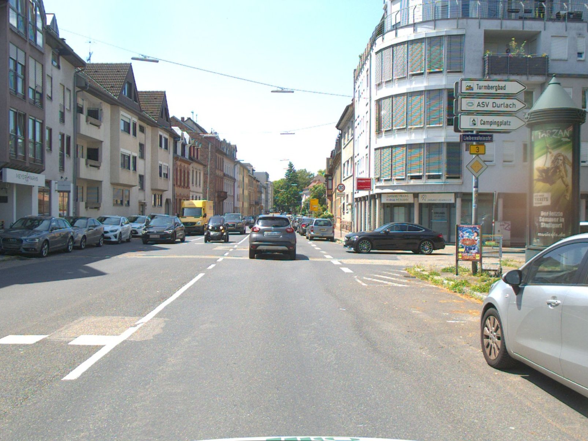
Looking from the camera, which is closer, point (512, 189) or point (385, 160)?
point (512, 189)

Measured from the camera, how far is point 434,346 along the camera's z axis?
7169 mm

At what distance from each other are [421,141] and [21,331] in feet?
92.7

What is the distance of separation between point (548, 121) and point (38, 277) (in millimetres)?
14574

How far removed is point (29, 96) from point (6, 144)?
12.0ft

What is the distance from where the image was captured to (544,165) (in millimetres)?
17550

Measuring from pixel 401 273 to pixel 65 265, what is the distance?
10154mm

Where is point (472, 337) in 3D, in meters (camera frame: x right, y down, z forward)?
(2.30, 1.44, 7.71)

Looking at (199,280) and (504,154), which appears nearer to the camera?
(199,280)

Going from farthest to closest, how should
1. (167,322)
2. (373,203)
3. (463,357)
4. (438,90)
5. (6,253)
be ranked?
1. (373,203)
2. (438,90)
3. (6,253)
4. (167,322)
5. (463,357)

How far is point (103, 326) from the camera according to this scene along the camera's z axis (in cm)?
786

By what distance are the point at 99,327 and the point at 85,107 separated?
126 ft

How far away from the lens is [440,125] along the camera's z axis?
107 feet

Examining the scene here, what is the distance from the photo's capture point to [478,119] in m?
15.3

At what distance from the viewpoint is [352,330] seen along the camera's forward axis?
7.95 m

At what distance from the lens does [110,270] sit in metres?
16.1

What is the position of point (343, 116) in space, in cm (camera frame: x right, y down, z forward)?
(440, -891, 5335)

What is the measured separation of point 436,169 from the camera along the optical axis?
107ft

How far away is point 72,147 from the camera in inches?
1493

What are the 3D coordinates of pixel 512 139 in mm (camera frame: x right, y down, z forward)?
(11962, -4243, 32765)

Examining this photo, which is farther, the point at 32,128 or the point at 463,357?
the point at 32,128

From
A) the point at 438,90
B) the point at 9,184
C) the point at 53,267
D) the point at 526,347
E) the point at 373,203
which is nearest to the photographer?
the point at 526,347

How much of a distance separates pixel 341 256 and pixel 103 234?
13.4 metres
